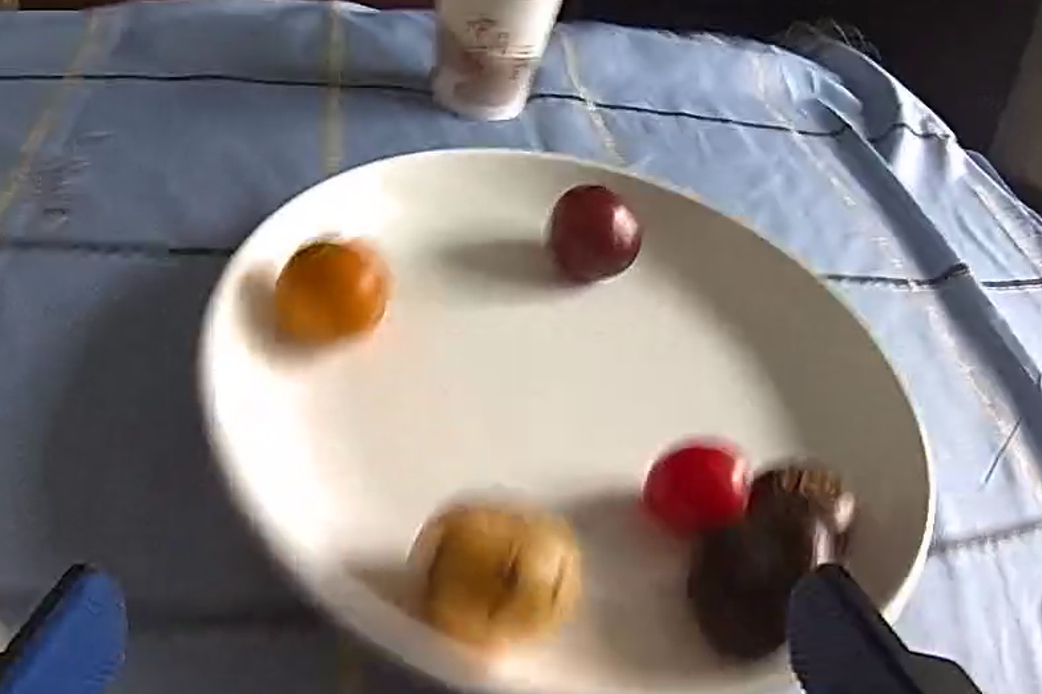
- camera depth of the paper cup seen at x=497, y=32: 41.2 cm
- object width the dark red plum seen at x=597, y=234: 3.8 cm
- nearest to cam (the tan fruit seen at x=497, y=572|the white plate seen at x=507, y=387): The tan fruit
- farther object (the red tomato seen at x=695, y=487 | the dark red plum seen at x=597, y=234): The dark red plum
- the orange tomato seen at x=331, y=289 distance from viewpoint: 26.8 cm
